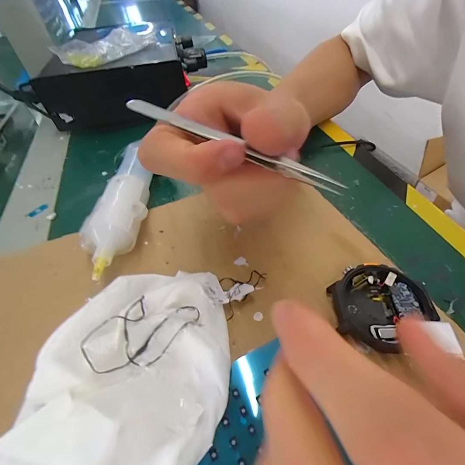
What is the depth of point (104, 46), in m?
0.325
